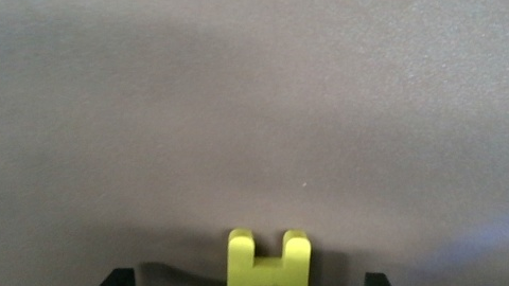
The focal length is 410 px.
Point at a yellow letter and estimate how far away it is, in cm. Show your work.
Pixel: (249, 272)
Opposite edges: (228, 272), (309, 274)
Size in pixels = sqrt((309 - 228)**2 + (274 - 272)**2) = 81 px
Physical size ~ 2.9 cm
Distance from the camera = focal length * physical size / size in pixels = 410 * 2.9 / 81 = 14.7 cm
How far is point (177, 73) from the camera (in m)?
0.139
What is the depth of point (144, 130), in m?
0.142
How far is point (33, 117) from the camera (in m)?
0.139
